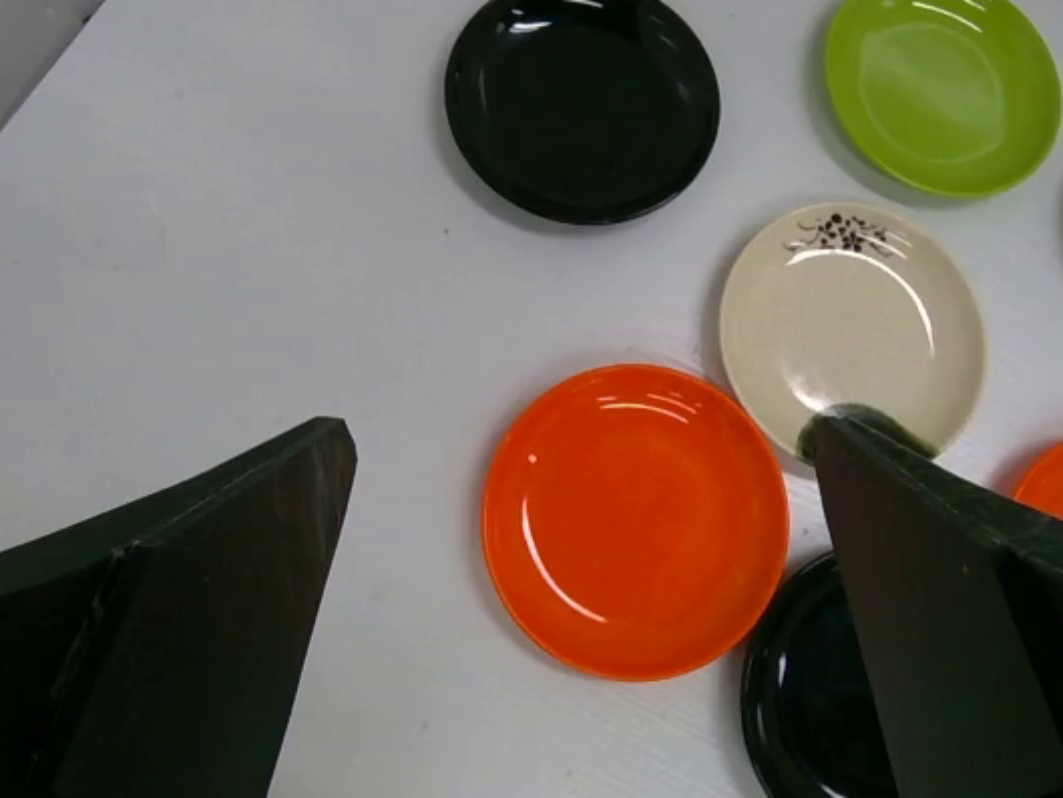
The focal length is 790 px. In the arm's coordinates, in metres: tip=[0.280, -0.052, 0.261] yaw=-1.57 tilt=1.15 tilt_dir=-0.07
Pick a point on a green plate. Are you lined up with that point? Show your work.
Green plate: pixel (937, 69)
Spot straight below the gripper: (524, 508)
Error right in the image ≈ 0.244 m
Error up in the image ≈ 0.264 m
Image right, in the arm's axes = (cos(yaw), sin(yaw)) = (cos(-1.57), sin(-1.57)) = (0.001, -1.000)
Image up, in the arm's axes = (-sin(yaw), cos(yaw)) = (1.000, 0.001)
Move = error right · image right + error up · image up = 0.244 · (0.001, -1.000) + 0.264 · (1.000, 0.001) = (0.264, -0.244) m
New position = tip + move = (0.280, -0.052) + (0.264, -0.244) = (0.544, -0.296) m
Length of the move = √(0.264² + (-0.244)²) = 0.359 m
Lined up (within 0.02 m)? 0.359 ≥ 0.02, so no
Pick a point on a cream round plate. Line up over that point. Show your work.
Cream round plate: pixel (848, 310)
Spot straight below the gripper: (524, 508)
Error right in the image ≈ 0.177 m
Error up in the image ≈ 0.109 m
Image right, in the arm's axes = (cos(yaw), sin(yaw)) = (cos(-1.57), sin(-1.57)) = (0.001, -1.000)
Image up, in the arm's axes = (-sin(yaw), cos(yaw)) = (1.000, 0.001)
Move = error right · image right + error up · image up = 0.177 · (0.001, -1.000) + 0.109 · (1.000, 0.001) = (0.109, -0.177) m
New position = tip + move = (0.280, -0.052) + (0.109, -0.177) = (0.389, -0.229) m
Length of the move = √(0.109² + (-0.177)²) = 0.208 m
Lined up already (within 0.02 m)? 0.208 ≥ 0.02, so no
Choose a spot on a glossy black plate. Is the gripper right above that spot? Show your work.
Glossy black plate: pixel (812, 732)
Spot straight below the gripper: (524, 508)
Error right in the image ≈ 0.140 m
Error up in the image ≈ -0.106 m
Image right, in the arm's axes = (cos(yaw), sin(yaw)) = (cos(-1.57), sin(-1.57)) = (0.001, -1.000)
Image up, in the arm's axes = (-sin(yaw), cos(yaw)) = (1.000, 0.001)
Move = error right · image right + error up · image up = 0.140 · (0.001, -1.000) + (-0.106) · (1.000, 0.001) = (-0.106, -0.140) m
New position = tip + move = (0.280, -0.052) + (-0.106, -0.140) = (0.174, -0.192) m
Length of the move = √((-0.106)² + (-0.140)²) = 0.176 m
Lined up (within 0.02 m)? 0.176 ≥ 0.02, so no
